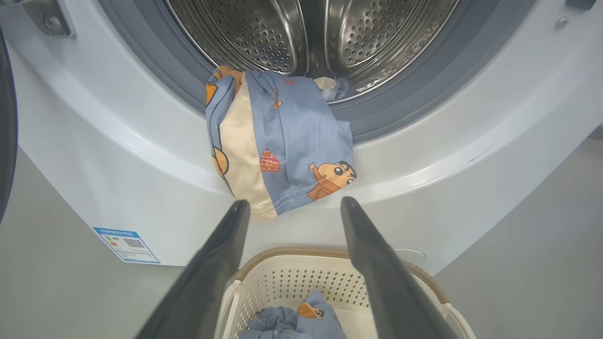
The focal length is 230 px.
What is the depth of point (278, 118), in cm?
20.8
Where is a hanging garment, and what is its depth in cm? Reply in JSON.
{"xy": [293, 203], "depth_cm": 22.6}
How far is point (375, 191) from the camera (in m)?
0.272
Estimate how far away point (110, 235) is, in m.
0.335
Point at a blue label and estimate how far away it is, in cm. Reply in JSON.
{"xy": [126, 245], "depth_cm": 35.3}
